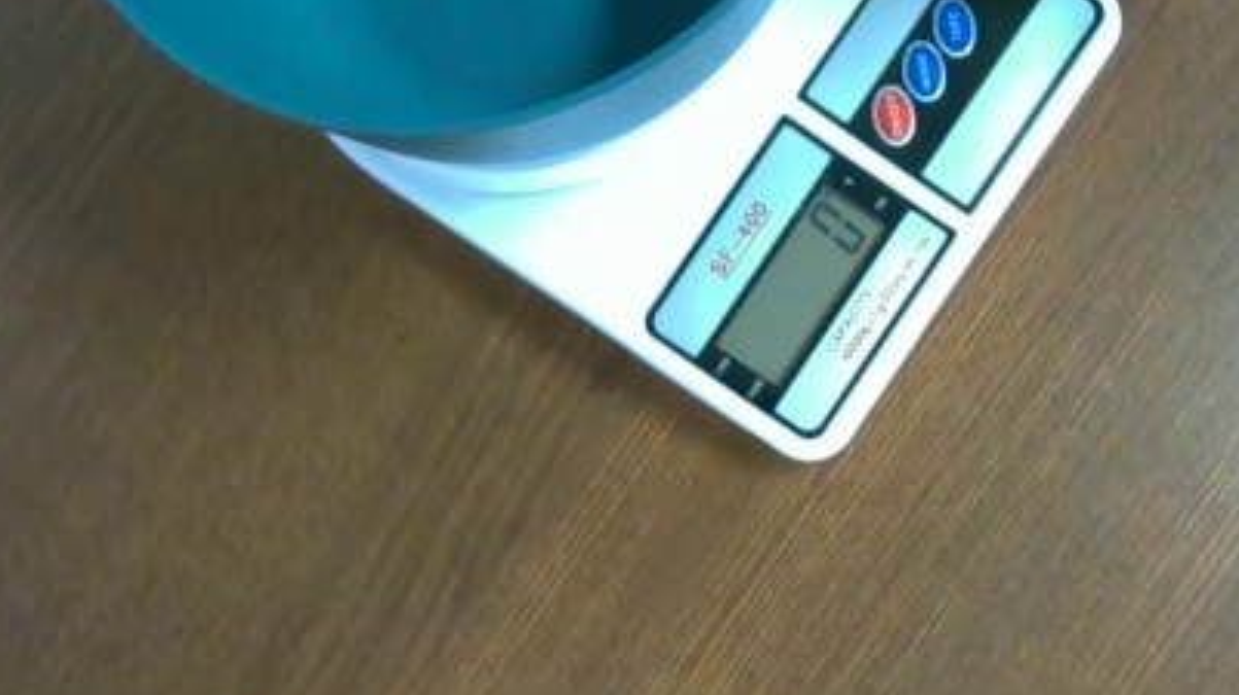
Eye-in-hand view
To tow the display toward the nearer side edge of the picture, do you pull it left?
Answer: No.
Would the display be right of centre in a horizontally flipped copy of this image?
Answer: No.
